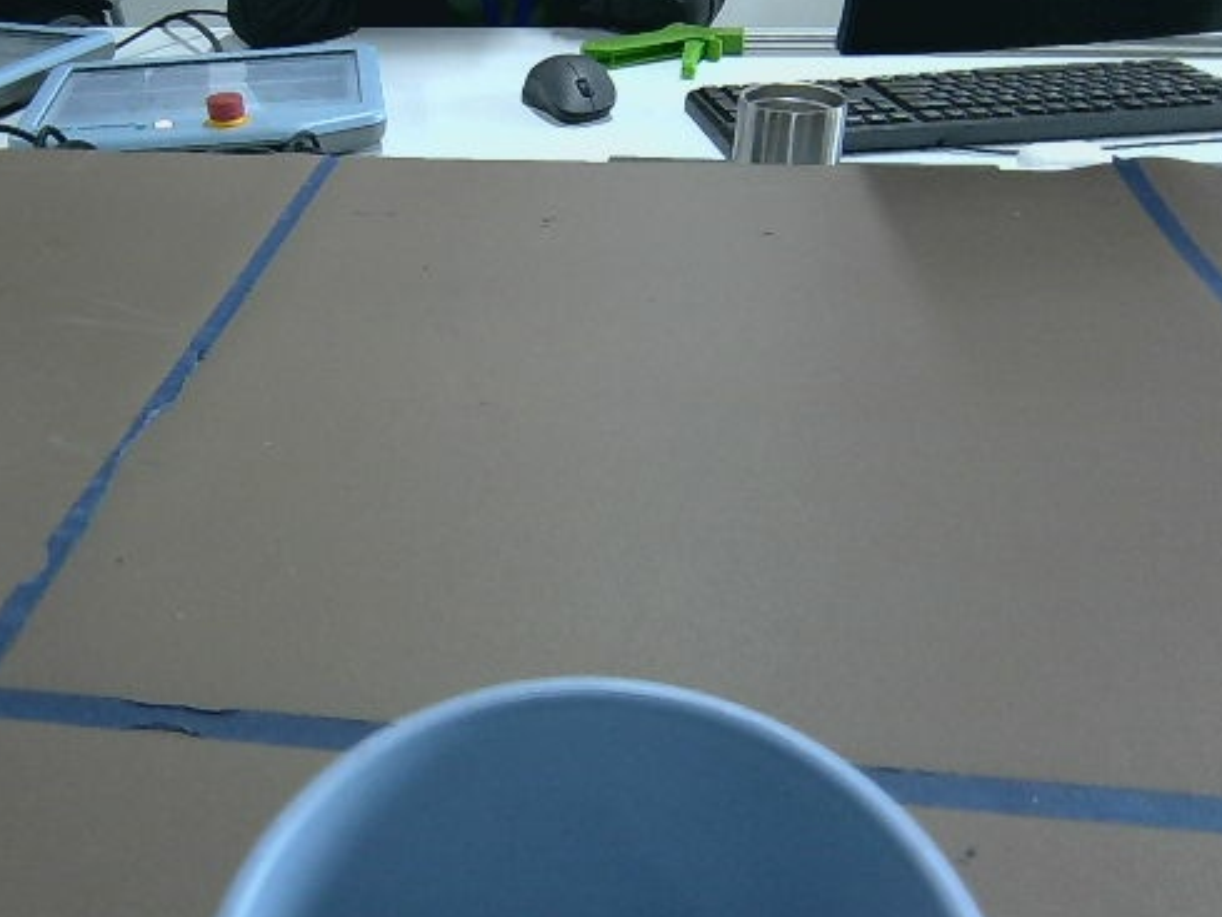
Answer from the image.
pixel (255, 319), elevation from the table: 0.0 cm
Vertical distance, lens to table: 21.6 cm
